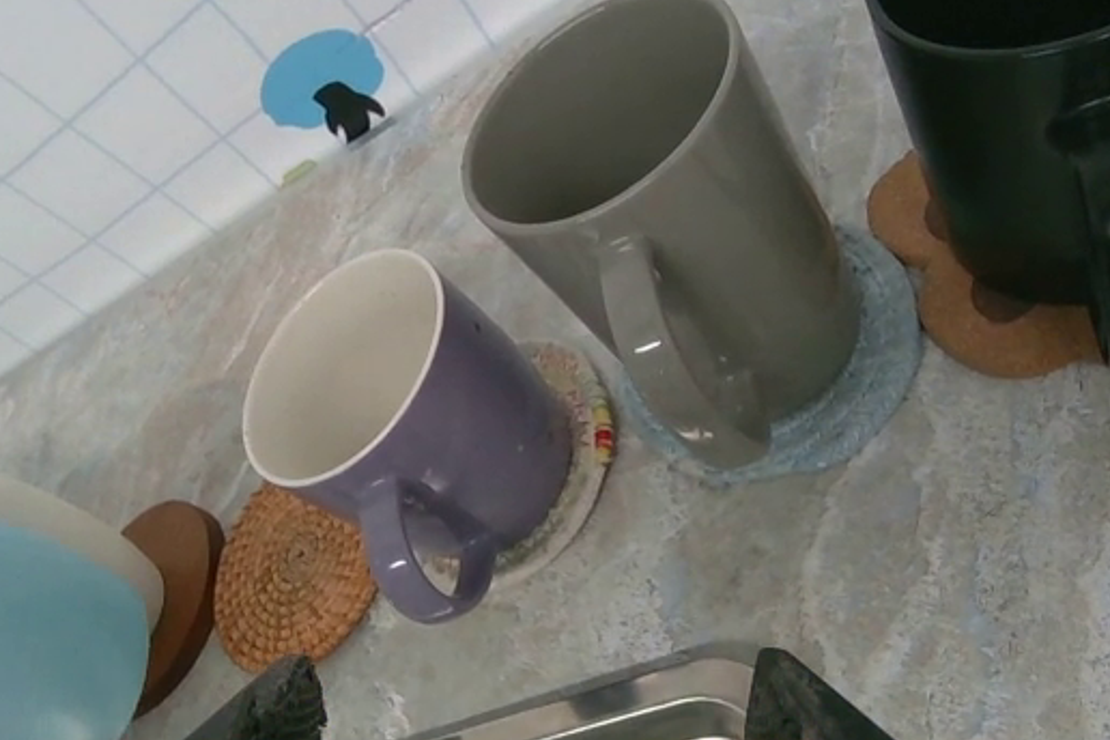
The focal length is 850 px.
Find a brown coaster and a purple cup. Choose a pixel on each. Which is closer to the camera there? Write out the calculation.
Brown coaster: at (181, 586), depth ~ 40.1 cm
Purple cup: at (403, 414), depth ~ 23.9 cm
Compare the depths: 23.9 < 40.1
Answer: purple cup
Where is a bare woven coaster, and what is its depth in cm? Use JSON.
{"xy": [297, 571], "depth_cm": 36.9}
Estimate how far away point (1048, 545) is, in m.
0.22
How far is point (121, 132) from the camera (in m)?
0.57
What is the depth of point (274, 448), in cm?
27.6
